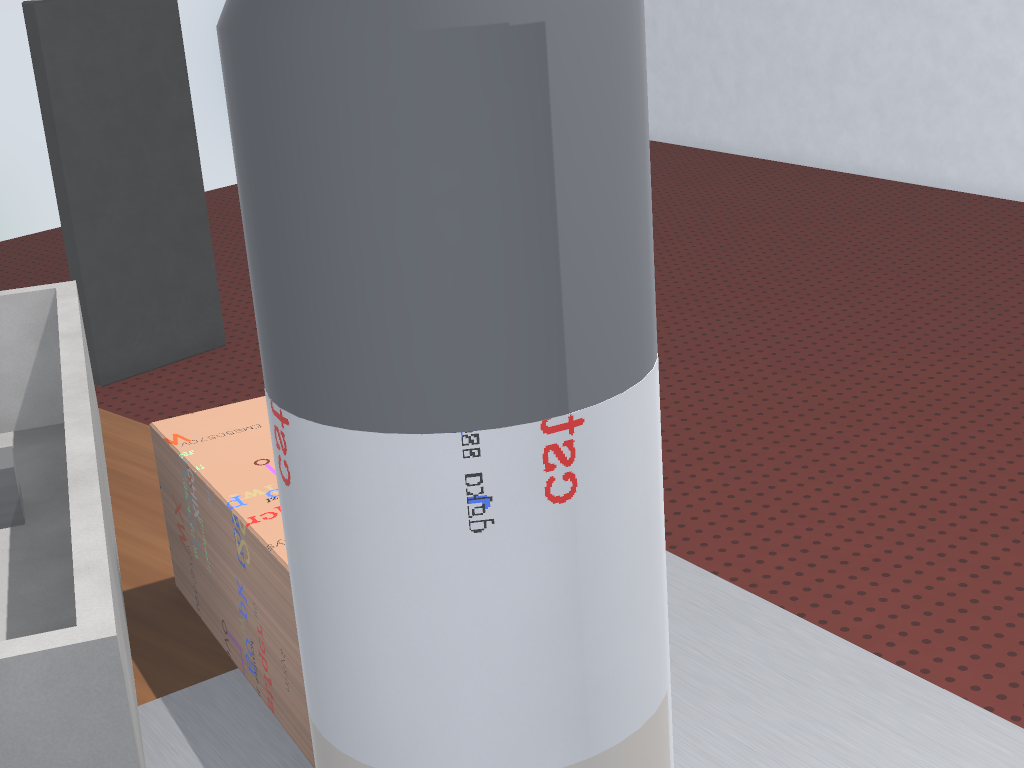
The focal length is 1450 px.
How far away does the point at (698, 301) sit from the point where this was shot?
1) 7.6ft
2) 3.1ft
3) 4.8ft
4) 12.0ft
4
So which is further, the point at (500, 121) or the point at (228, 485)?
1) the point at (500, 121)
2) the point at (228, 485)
2
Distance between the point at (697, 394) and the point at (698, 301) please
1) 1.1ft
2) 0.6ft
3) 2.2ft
3
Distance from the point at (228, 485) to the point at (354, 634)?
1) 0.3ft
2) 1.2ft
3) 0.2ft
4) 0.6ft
4
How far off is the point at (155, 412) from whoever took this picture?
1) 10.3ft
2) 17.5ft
1
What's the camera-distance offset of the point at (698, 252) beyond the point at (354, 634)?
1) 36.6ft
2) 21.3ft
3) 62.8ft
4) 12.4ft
4
